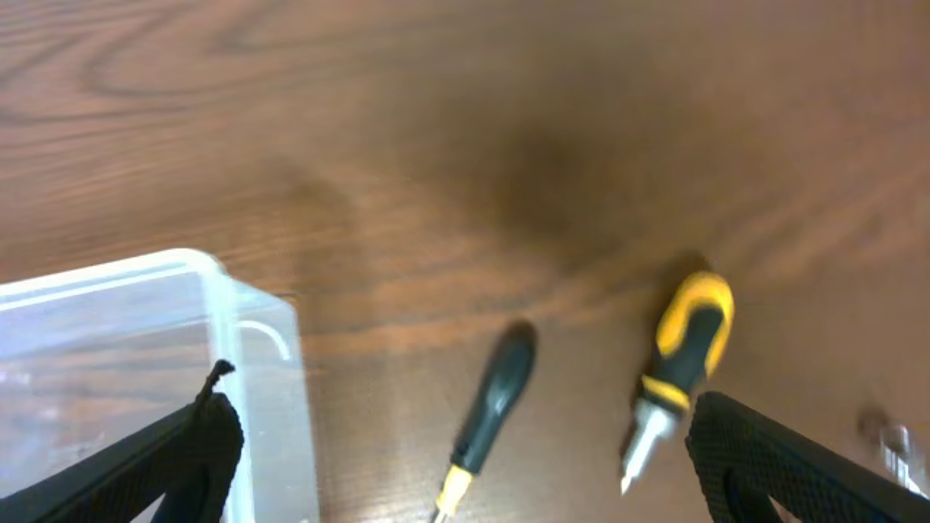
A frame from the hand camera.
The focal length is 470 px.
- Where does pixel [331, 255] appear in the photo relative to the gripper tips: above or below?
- Above
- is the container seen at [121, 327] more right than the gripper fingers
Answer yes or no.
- No
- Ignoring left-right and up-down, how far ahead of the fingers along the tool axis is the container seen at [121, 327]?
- 17.3 centimetres
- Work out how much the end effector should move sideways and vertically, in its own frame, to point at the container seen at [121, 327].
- Left 21.2 centimetres; down 8.8 centimetres
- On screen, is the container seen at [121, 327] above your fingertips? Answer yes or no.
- Yes
